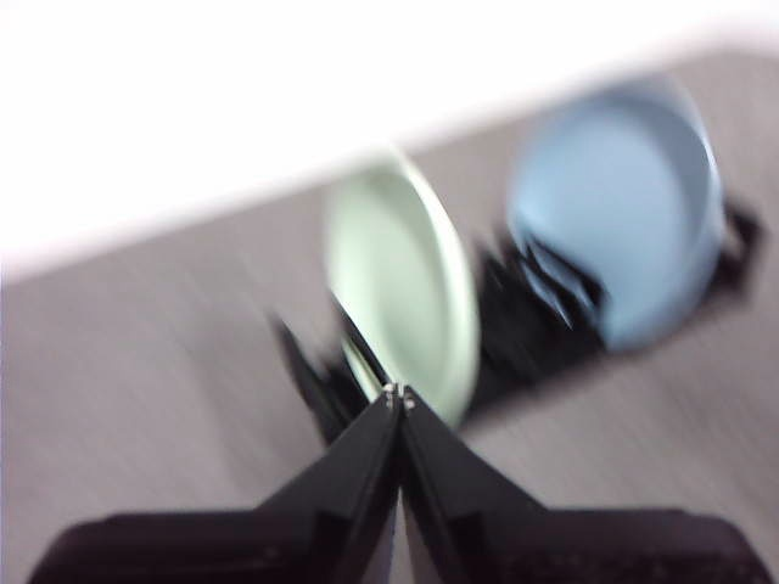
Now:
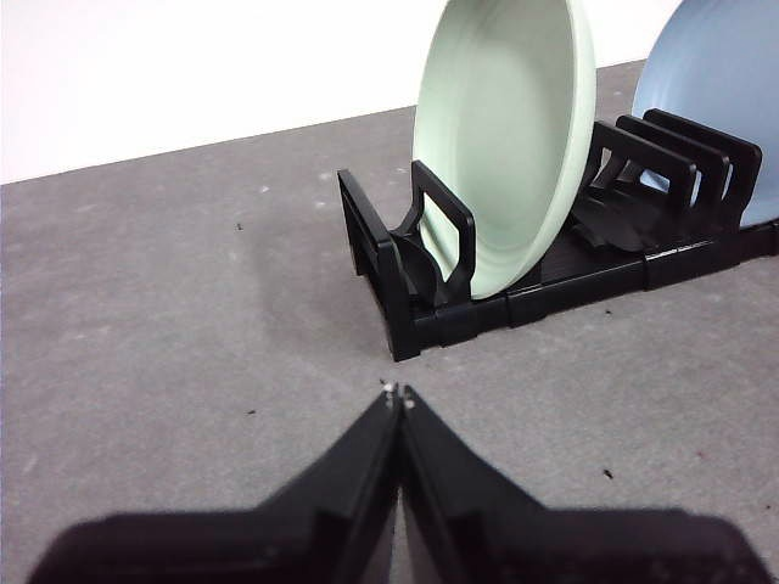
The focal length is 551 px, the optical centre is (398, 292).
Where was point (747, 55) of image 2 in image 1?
[594, 182]
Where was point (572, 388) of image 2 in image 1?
hidden
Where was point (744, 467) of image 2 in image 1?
hidden
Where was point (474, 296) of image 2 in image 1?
hidden
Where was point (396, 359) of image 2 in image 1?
hidden
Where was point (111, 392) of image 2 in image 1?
hidden
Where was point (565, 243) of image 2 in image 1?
hidden
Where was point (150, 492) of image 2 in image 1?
out of view
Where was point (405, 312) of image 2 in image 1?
hidden
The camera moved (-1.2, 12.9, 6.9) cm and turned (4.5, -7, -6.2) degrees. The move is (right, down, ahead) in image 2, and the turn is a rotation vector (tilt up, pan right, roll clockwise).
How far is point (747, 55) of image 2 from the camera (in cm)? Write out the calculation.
Match in image 1: (594, 182)
Lens distortion: small
Corrected for the turn = (594, 182) rotated by (-4.5, 7, 6.2) degrees = (680, 248)
Parallax in y = 248 - 55 = 193 px
Pixels from centre = 248 - 292 = -44 px
Depth = (focal length × move down - pixels from centre × move ahead) / parallax = (551 × 12.9 - (-44) × 6.9) / 193 = (7107.9 - (-303.6)) / 193 = 7411.5 / 193 = 38.4 cm
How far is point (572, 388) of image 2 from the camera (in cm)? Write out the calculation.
Match in image 1: hidden, so can't triangulate
Depth by eye ≈ 29.2 cm
